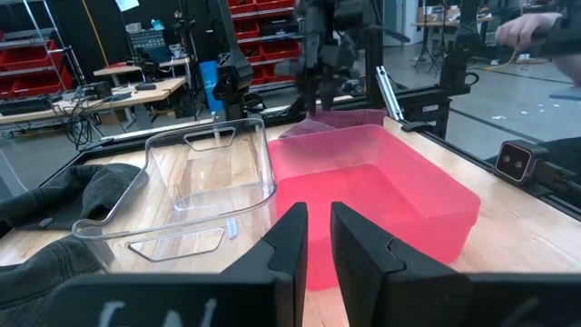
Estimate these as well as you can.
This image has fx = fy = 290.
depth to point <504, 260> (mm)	302
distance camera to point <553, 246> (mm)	312
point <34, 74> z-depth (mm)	3175
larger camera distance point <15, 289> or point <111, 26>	point <111, 26>
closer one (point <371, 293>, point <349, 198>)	point <371, 293>
